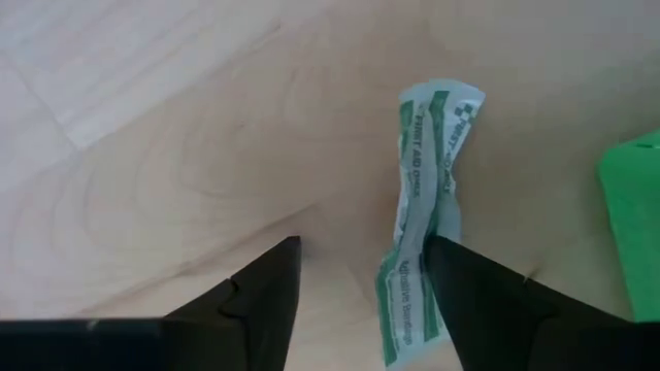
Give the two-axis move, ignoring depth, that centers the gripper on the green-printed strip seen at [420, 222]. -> 15 millimetres to the right, 14 millimetres up
